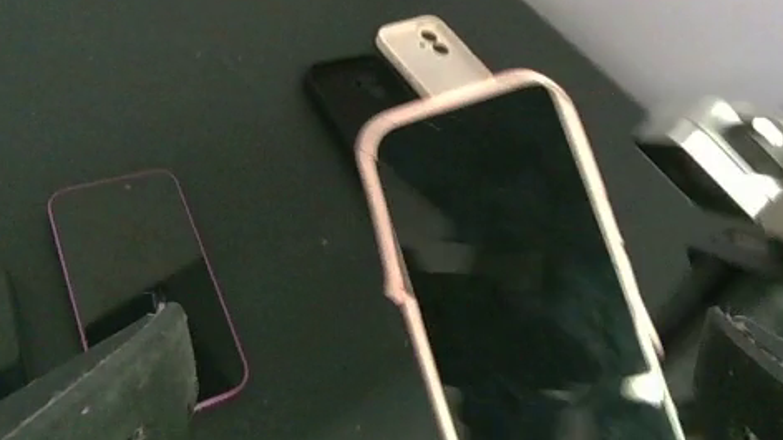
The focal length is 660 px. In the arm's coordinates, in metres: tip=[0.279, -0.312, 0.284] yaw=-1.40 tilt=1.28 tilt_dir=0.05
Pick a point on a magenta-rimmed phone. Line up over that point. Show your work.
Magenta-rimmed phone: at (131, 253)
Going straight down, the gripper lands: below the picture
Error right in the picture ≈ -0.087 m
Error up in the picture ≈ 0.165 m
Picture right, in the arm's axes = (cos(yaw), sin(yaw)) = (cos(-1.40), sin(-1.40)) = (0.170, -0.985)
Picture up, in the arm's axes = (-sin(yaw), cos(yaw)) = (0.985, 0.170)
Move = error right * picture right + error up * picture up = -0.087 * (0.170, -0.985) + 0.165 * (0.985, 0.170) = (0.148, 0.114) m
Goal = tip + move = (0.279, -0.312) + (0.148, 0.114) = (0.427, -0.198) m
Length of the move = sqrt(0.148^2 + 0.114^2) = 0.187 m
Lined up before moving (within 0.02 m)? 0.187 >= 0.02, so no
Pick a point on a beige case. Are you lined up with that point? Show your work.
Beige case: at (500, 83)
Going straight down, the gripper lands: below the picture
Error right in the picture ≈ 0.037 m
Error up in the picture ≈ 0.126 m
Picture right, in the arm's axes = (cos(yaw), sin(yaw)) = (cos(-1.40), sin(-1.40)) = (0.170, -0.985)
Picture up, in the arm's axes = (-sin(yaw), cos(yaw)) = (0.985, 0.170)
Move = error right * picture right + error up * picture up = 0.037 * (0.170, -0.985) + 0.126 * (0.985, 0.170) = (0.130, -0.015) m
Goal = tip + move = (0.279, -0.312) + (0.130, -0.015) = (0.409, -0.327) m
Length of the move = sqrt(0.130^2 + (-0.015)^2) = 0.131 m
Lined up (within 0.02 m)? 0.131 >= 0.02, so no
